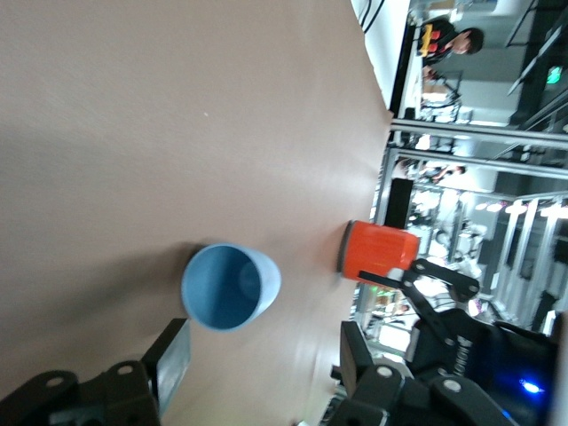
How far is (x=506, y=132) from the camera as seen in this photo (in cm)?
121.5

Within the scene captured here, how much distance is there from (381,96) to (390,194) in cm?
94.5

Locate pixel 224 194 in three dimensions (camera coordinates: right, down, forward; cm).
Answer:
(-6.4, -2.3, 35.5)

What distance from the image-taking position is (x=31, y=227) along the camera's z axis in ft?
0.594

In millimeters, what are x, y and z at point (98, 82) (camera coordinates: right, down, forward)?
(-111, -79, 201)

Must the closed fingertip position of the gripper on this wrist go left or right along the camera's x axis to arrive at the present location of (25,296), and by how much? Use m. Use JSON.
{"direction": "left", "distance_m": 0.131}

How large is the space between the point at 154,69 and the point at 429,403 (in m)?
0.248

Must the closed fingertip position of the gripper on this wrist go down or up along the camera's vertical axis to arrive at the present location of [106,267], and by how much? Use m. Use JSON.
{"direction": "up", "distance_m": 0.028}

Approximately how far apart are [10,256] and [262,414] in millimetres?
542

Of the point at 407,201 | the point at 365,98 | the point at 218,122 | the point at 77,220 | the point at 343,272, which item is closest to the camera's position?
the point at 77,220

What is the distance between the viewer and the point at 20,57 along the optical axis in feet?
0.533

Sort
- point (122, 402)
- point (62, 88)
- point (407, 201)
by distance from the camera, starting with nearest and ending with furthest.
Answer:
point (122, 402), point (62, 88), point (407, 201)

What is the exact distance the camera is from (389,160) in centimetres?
193.3

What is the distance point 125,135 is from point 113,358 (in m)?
0.162

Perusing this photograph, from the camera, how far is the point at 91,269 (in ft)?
0.724

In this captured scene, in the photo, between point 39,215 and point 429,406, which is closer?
point 429,406

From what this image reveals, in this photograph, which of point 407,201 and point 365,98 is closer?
point 365,98

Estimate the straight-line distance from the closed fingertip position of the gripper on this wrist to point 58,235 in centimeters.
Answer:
13.5

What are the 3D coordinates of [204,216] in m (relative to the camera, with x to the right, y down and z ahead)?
(-0.078, -0.001, 0.328)

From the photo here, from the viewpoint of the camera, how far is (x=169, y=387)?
0.424 ft

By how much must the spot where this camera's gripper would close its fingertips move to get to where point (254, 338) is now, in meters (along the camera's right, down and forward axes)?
(-0.037, 0.115, 0.335)

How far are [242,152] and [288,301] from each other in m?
0.338

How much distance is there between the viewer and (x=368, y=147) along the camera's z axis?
108.9 centimetres

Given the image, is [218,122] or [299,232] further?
[299,232]

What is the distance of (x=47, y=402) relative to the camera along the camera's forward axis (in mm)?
95

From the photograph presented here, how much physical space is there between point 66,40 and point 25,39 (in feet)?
0.067

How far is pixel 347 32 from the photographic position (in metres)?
0.645
